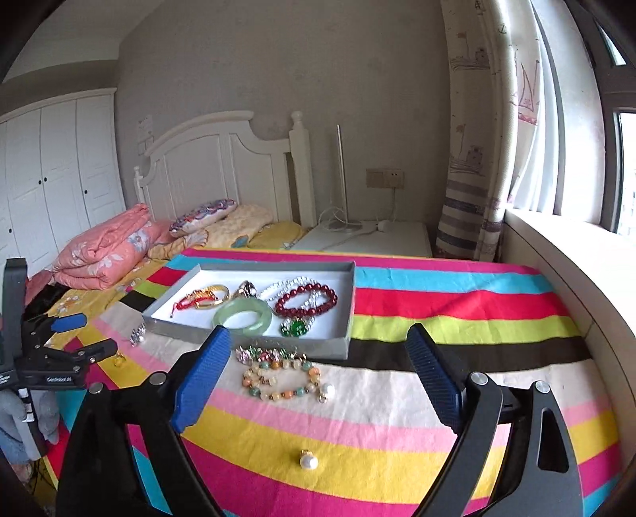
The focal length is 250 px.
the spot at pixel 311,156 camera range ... 44 inches
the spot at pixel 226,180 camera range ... 50 inches
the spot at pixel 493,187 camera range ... 18 inches
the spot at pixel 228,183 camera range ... 51 inches
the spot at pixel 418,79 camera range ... 31 inches
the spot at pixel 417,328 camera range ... 4 inches
